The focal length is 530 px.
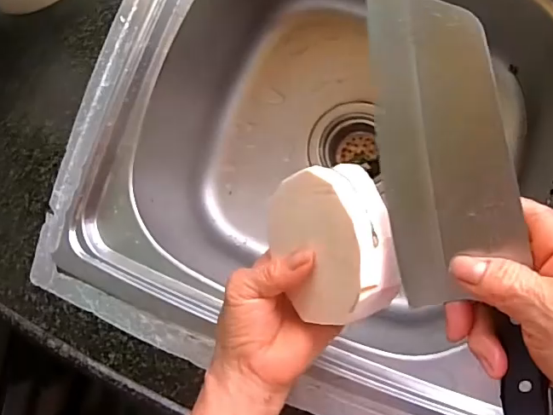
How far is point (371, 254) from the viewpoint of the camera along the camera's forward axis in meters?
0.26

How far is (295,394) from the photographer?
39.3cm

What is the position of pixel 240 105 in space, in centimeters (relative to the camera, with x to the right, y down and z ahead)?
(-4.2, -11.8, 59.8)

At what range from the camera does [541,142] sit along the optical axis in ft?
1.67

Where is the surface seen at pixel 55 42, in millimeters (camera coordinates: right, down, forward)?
(-213, -158, 454)

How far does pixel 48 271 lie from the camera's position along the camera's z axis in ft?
1.46

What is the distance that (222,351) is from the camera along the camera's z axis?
0.32 meters

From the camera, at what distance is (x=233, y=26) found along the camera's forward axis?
1.728 ft

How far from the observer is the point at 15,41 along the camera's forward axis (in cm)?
46.6

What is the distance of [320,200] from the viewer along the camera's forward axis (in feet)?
0.91

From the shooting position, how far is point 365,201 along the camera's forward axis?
27.0cm

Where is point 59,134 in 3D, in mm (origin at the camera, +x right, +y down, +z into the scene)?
(-201, -67, 452)
